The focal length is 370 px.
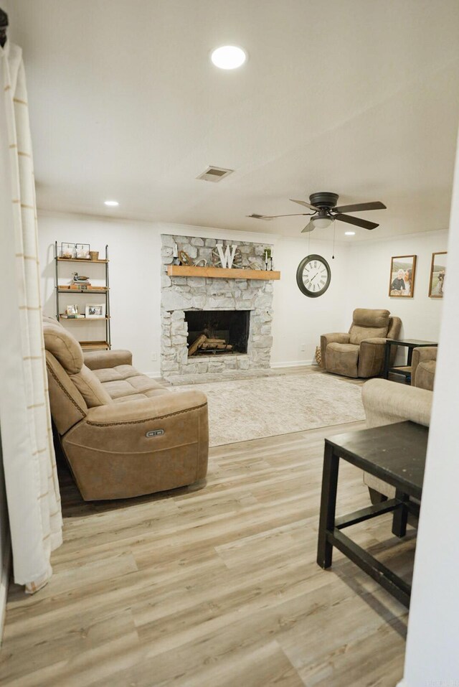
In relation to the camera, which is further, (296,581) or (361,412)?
(361,412)

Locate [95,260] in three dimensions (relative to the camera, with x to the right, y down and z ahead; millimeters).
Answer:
(-1772, -1087, 4863)

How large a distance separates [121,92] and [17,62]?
0.69 m

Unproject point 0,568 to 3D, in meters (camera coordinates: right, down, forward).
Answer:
(-0.93, 0.91, 1.50)

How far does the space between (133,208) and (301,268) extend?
303cm

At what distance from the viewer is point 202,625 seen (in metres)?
1.44

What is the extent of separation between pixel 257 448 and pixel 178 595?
5.32 feet

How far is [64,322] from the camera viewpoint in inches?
199

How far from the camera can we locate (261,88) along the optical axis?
194 centimetres

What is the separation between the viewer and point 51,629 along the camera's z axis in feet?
4.62

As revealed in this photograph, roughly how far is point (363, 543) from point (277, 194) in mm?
3251

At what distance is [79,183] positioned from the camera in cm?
366

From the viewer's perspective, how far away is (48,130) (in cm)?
251

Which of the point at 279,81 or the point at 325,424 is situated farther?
the point at 325,424

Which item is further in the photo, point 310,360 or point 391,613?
point 310,360

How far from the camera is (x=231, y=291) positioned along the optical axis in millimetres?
6105

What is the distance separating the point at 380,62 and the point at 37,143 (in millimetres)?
2355

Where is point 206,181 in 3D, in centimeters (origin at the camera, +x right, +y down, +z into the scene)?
(-22, -154, 352)

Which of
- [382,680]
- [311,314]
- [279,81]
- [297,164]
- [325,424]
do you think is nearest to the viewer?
[382,680]

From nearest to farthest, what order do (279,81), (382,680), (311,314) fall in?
(382,680), (279,81), (311,314)

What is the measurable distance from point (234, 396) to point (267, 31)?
3751 mm

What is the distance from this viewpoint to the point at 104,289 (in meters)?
4.95

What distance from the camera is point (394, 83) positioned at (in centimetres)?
186
